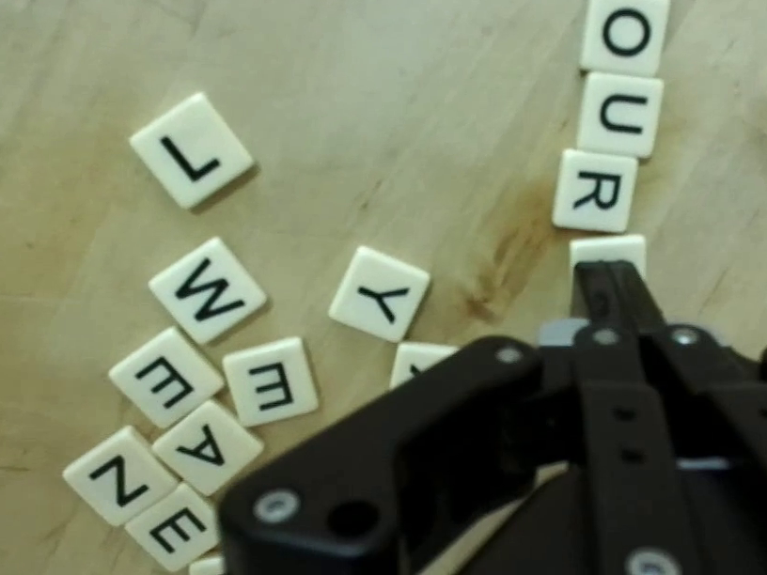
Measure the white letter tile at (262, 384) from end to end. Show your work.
Actual size ≈ 1.9 cm
Edge pixels: (231, 392), (310, 372)
Size in pixels = sqrt((310 - 231)^2 + (392 - 372)^2) = 81 px
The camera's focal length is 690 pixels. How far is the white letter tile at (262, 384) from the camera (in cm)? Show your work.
Depth = focal length * actual size / size in pixels = 690 * 1.9 / 81 = 16.2 cm
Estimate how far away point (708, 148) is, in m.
0.172
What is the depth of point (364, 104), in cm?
15.6
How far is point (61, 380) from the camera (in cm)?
15.9
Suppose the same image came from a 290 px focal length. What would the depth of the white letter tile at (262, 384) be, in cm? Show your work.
Depth = focal length * actual size / size in pixels = 290 * 1.9 / 81 = 6.8 cm
